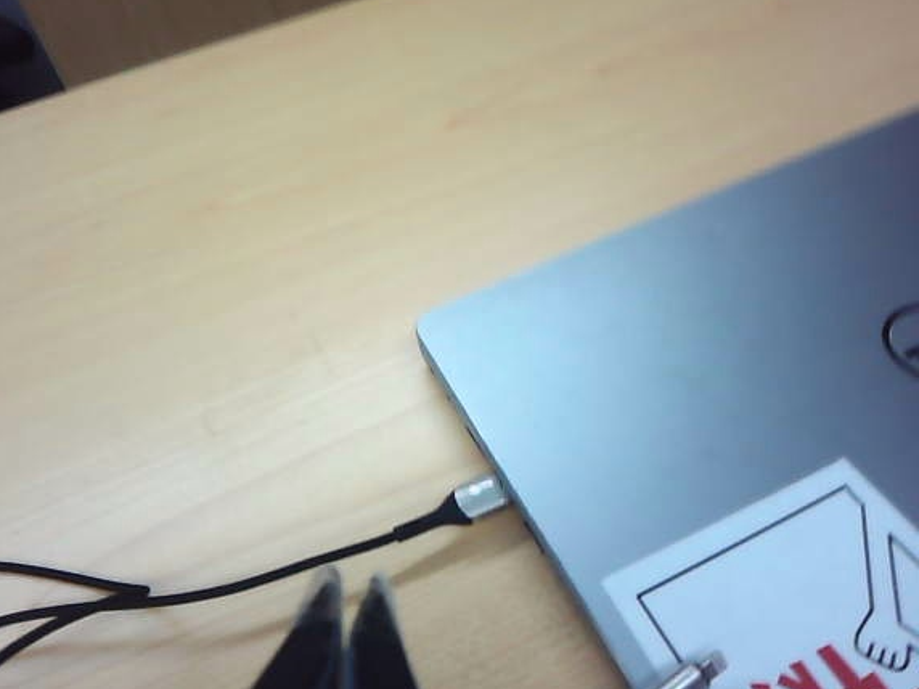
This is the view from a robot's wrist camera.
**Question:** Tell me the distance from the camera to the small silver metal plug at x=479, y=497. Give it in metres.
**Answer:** It's roughly 0.254 m from the lens.

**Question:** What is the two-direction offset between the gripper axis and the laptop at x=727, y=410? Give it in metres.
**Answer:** It's 0.115 m to the right and 0.073 m down in the gripper's frame.

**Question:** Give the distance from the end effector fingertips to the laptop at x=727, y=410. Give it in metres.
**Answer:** 0.198 m from the fingertips.

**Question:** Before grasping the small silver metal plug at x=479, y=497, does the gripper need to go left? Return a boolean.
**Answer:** false

